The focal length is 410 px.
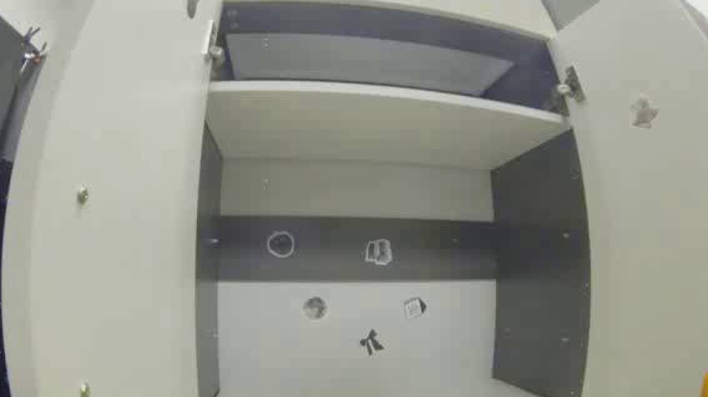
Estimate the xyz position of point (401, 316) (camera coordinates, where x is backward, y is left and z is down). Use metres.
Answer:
(-0.605, -0.080, 0.211)

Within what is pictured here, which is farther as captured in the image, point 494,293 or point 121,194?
point 494,293

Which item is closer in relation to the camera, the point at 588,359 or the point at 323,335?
the point at 588,359

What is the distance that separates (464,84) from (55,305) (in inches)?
28.22

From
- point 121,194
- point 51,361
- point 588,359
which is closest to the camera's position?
point 51,361

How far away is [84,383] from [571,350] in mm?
515

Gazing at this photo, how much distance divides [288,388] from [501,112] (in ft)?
1.788

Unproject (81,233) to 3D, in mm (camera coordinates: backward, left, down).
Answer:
(-140, 115, 12)

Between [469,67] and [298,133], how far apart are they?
0.330m

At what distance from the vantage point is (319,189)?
24.92 inches

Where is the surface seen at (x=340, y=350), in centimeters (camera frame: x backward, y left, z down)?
(-57.6, 1.6, 26.7)

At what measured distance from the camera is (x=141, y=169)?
0.216 meters

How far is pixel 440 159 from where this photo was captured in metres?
0.640

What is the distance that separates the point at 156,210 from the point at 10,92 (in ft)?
3.767

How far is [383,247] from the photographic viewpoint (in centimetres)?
62.7

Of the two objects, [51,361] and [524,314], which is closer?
[51,361]

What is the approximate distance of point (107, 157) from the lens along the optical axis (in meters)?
0.169

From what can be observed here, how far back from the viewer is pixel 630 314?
34.0cm

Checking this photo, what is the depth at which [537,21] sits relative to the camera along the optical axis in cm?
52.6

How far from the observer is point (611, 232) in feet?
1.285

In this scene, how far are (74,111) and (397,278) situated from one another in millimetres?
553

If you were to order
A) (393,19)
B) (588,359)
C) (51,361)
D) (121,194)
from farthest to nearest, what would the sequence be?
(393,19) → (588,359) → (121,194) → (51,361)

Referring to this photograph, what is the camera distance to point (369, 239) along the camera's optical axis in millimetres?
627
